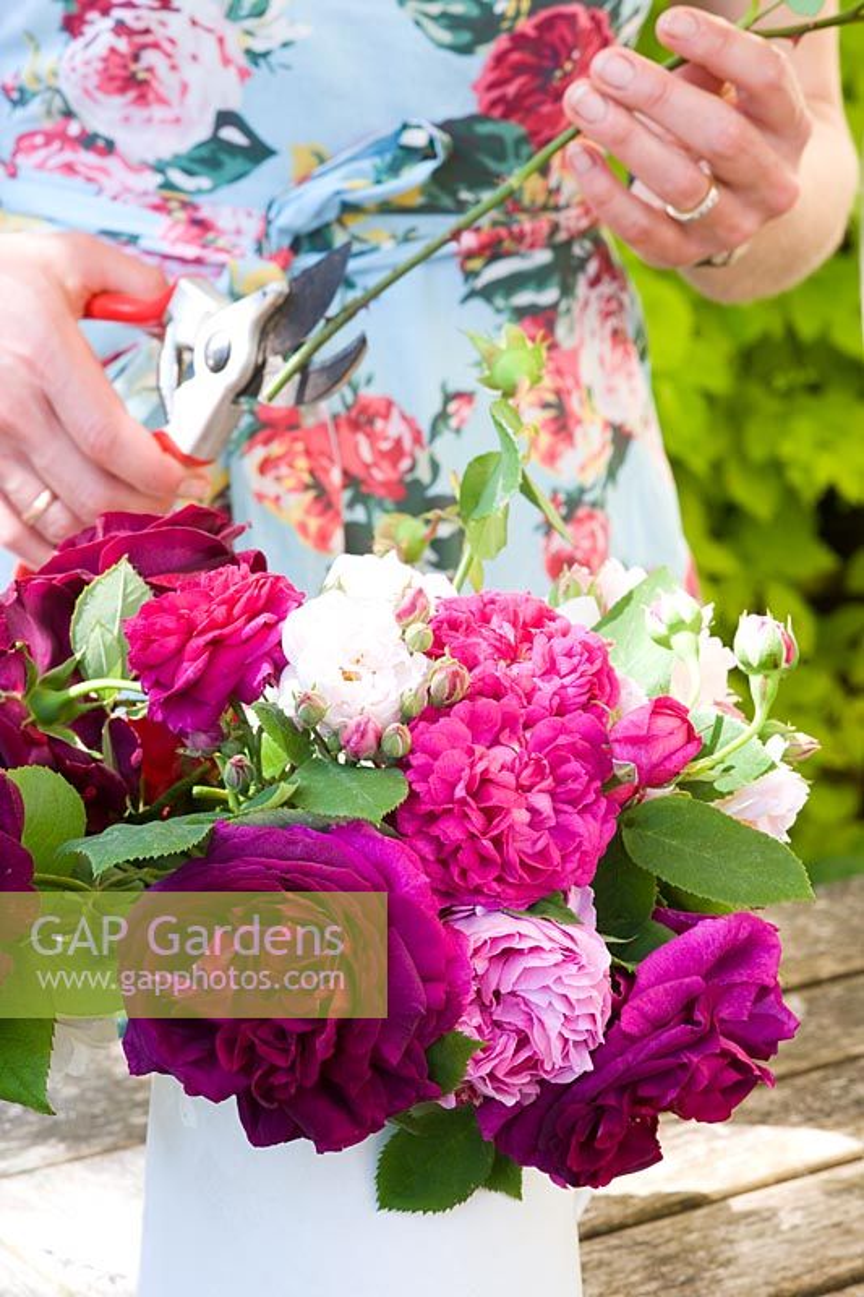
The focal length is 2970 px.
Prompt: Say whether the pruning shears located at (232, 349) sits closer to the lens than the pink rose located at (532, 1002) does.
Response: no

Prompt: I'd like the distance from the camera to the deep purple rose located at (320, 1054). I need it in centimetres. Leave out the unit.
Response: 85.3

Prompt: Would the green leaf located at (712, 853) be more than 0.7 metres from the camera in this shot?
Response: yes

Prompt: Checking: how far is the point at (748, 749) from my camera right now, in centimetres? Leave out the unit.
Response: 94.8

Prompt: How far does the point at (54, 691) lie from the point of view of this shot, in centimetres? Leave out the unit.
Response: 91.5

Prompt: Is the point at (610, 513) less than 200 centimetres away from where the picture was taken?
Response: yes

